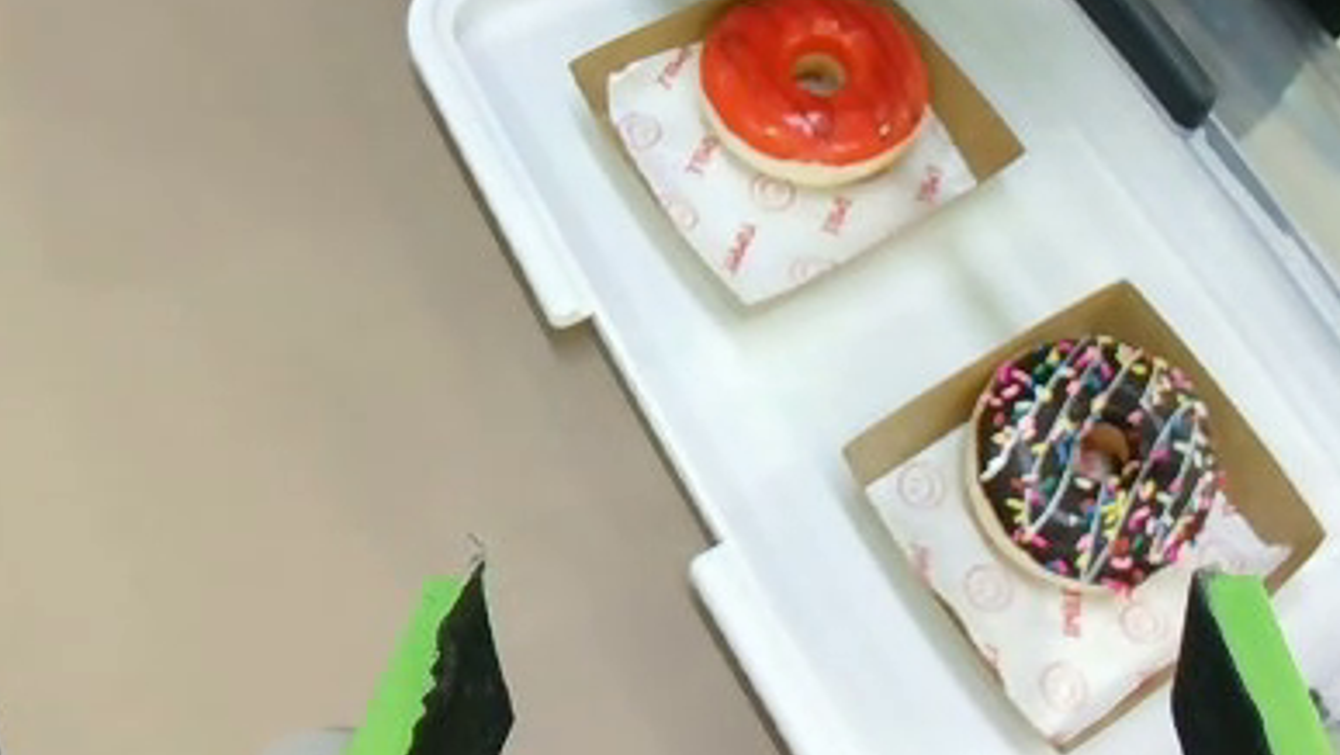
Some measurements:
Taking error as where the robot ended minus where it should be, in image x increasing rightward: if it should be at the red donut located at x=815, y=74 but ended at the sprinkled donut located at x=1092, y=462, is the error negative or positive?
positive

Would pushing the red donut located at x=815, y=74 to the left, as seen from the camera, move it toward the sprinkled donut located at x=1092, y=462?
no

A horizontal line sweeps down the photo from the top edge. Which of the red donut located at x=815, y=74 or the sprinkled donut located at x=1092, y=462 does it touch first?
the red donut

